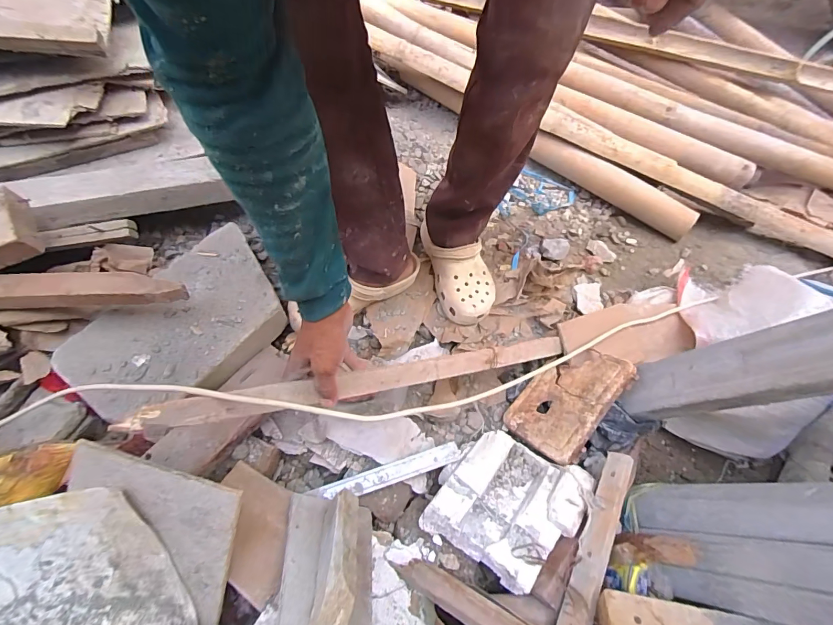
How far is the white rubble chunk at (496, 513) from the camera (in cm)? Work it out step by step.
Edge pixels: (583, 468), (501, 585)
Real span ≈ 19.4 cm
Span in the image = √((583 − 501)² + (585 − 468)²) = 143 px
Focal length ≈ 400 px
Depth = focal length × real span / span in the image = 400 × 19.4 / 143 = 54.3 cm
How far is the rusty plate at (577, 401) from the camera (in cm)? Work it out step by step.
Edge pixels: (599, 353), (530, 448)
Real span ≈ 18.5 cm
Span in the image = √((599 − 530)² + (448 − 353)²) = 117 px
Depth = focal length × real span / span in the image = 400 × 18.5 / 117 = 63.2 cm
